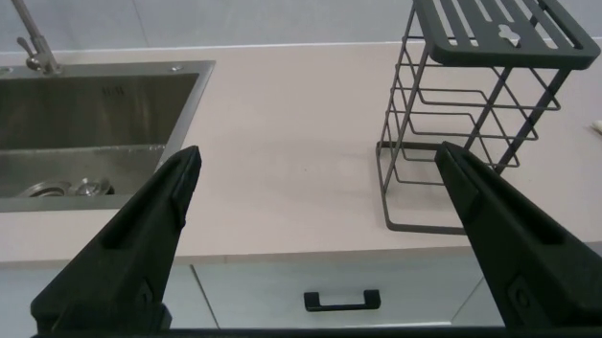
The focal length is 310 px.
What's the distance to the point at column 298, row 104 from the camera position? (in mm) Roughly 534 mm
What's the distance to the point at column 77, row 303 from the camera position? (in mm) Roughly 62 mm
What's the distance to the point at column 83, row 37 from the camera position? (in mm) Roughly 733 mm
